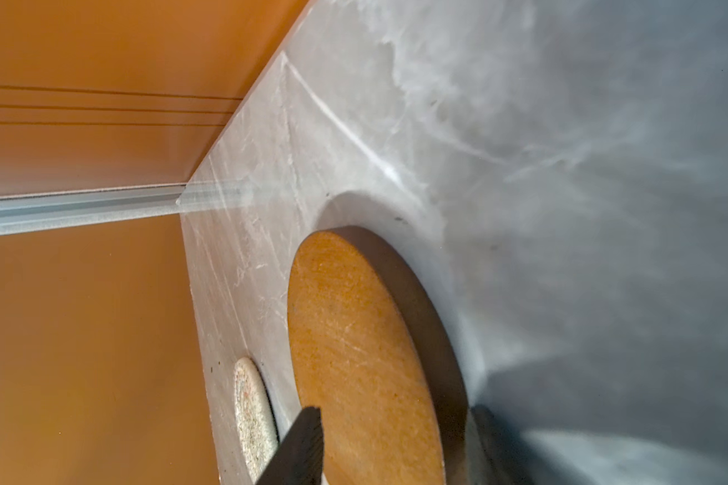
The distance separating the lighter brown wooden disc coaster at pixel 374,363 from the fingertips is 2.3 cm.
